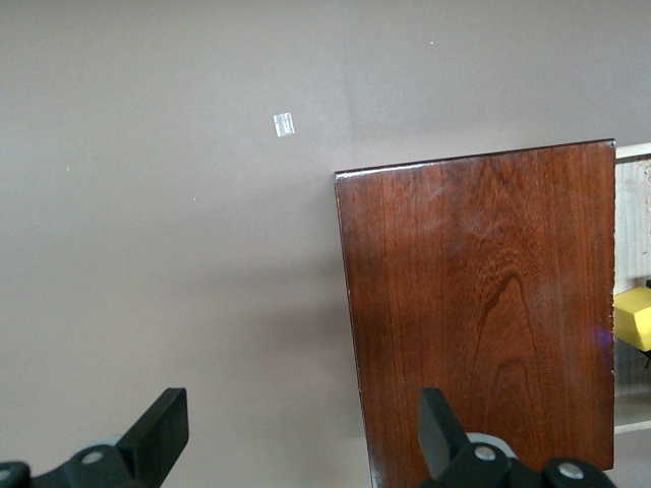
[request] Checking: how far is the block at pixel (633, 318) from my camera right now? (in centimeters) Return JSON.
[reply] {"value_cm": 43.1}
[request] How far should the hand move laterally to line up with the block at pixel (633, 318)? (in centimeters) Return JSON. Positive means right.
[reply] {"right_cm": 34.6}
